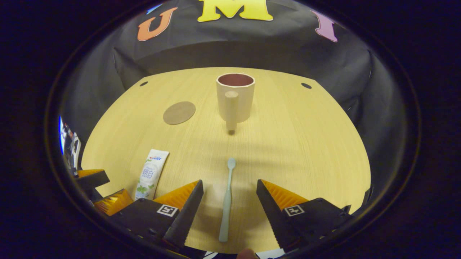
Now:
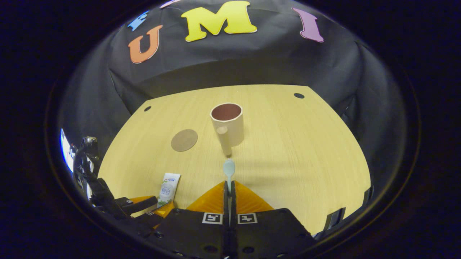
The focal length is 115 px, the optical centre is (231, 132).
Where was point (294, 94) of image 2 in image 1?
[302, 83]
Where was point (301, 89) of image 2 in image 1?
[308, 80]
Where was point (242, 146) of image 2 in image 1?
[247, 124]
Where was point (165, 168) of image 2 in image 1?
[151, 144]
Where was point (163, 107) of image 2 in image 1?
[160, 82]
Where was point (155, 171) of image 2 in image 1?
[139, 147]
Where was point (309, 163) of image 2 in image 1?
[319, 151]
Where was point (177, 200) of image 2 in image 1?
[162, 185]
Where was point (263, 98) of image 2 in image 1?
[269, 81]
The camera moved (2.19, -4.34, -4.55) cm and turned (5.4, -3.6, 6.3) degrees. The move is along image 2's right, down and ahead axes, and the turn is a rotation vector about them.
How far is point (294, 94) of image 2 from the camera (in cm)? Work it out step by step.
In image 1: (302, 83)
Lens distortion: too large to triangulate
Depth ≈ 47.5 cm
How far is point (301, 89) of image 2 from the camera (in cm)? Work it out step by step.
In image 1: (308, 80)
Lens distortion: too large to triangulate
Depth ≈ 52.2 cm
